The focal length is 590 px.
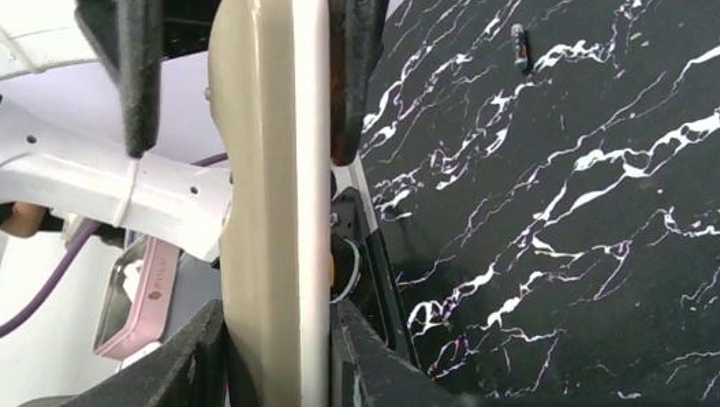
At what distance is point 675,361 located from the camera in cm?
32.3

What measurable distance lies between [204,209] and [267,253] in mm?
359

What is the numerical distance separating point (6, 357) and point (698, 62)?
2.21 m

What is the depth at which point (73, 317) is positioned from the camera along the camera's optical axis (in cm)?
170.9

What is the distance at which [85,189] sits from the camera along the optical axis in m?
0.41

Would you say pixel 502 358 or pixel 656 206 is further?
pixel 502 358

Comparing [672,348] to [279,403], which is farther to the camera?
[672,348]

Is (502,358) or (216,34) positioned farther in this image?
(502,358)

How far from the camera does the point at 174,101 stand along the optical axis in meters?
0.76

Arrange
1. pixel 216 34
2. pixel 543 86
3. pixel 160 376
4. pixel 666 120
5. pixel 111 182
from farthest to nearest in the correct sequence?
pixel 543 86 → pixel 111 182 → pixel 666 120 → pixel 216 34 → pixel 160 376

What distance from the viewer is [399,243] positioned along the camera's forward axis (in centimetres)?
53.4

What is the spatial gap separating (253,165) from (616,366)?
30.6 centimetres

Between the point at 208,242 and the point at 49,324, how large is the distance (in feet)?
5.39

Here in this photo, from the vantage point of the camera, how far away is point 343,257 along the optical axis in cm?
55.6

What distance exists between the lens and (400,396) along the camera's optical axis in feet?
0.27

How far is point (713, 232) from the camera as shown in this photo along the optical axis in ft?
1.10

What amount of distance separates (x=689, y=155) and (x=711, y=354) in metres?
0.12

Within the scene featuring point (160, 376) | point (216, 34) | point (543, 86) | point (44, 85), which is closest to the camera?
point (160, 376)

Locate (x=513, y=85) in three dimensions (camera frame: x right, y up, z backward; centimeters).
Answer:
(12.3, 9.5, -50.1)

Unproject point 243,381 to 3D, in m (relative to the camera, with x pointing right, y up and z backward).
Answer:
(-0.024, -0.037, -0.119)

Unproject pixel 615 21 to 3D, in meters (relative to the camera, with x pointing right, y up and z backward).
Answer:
(0.181, 0.129, -0.447)

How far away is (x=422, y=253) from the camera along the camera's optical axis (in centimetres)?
50.6

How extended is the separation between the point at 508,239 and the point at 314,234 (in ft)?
1.16
